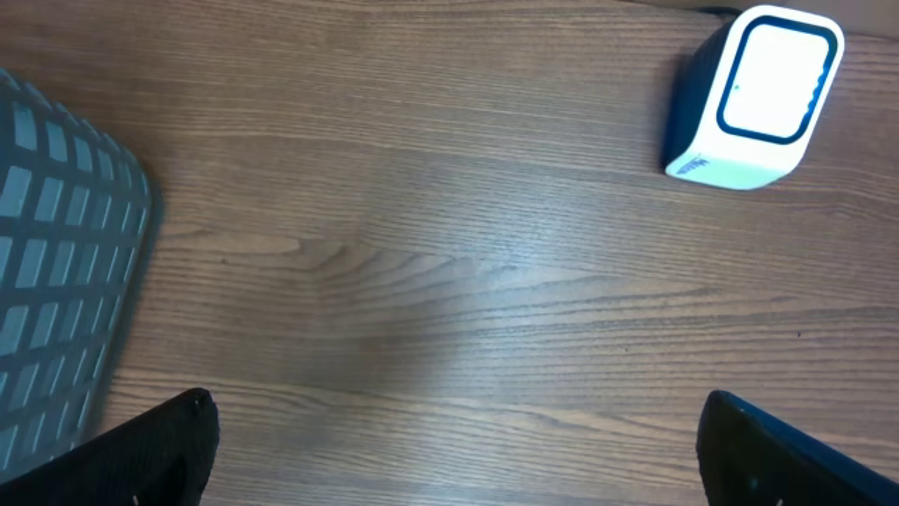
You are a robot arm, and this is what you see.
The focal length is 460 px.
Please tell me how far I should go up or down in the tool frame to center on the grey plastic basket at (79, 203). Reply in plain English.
Move the gripper 2.0 centimeters down.

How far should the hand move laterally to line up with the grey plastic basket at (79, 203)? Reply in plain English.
About 22.7 centimeters to the left.

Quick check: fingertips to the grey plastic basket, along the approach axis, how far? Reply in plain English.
Still 18.9 centimeters.

